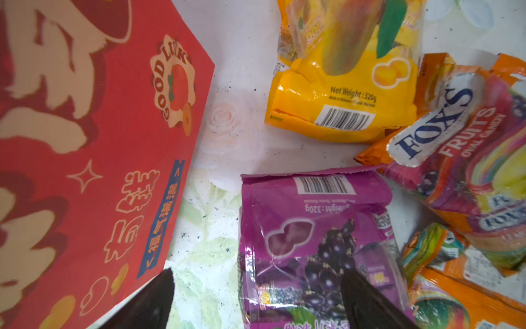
Q1. Is the gripper pointing at the purple grape packet at (315, 229) tightly enough, meaning within 0.87 inches?
(a) Yes (b) No
A1. b

Q2. Does aligning the hand with the yellow packet at (342, 95) involve moving right?
(a) No (b) Yes
A2. b

Q3. How much further along its pointing direction must the tool tip go to reach the level of the purple grape packet at (315, 229)?
(a) 3 inches (b) 2 inches (c) 1 inch
A3. b

